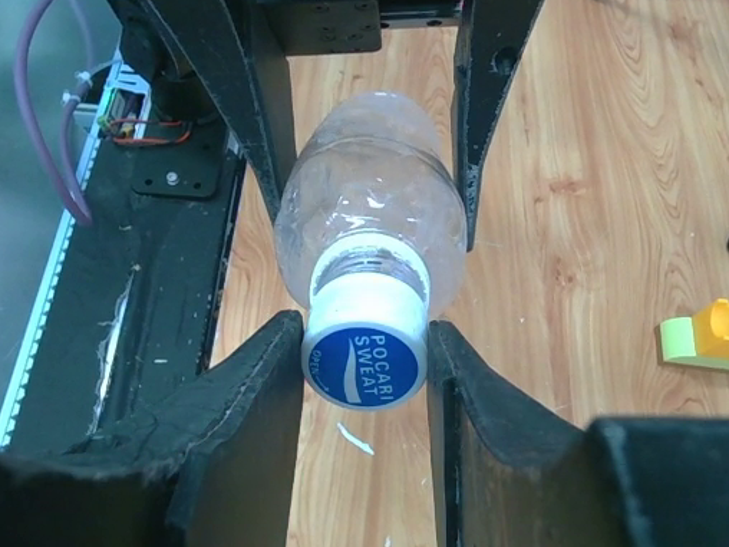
Query: which one closer to camera, the spot at pixel <336, 323> or the spot at pixel <162, 181>?
Result: The spot at pixel <336, 323>.
Query: how far apart the spot at pixel <336, 323> and the spot at pixel <600, 27>
No need to be exact.
Result: ~625 mm.
Query: What distance separates the spot at pixel <601, 131> from the spot at pixel <162, 181>? No need to be exact.
Result: ~402 mm.
Query: The spot at pixel <600, 27> farther than the spot at pixel <392, 121> by? No need to be exact.
Result: ~432 mm.
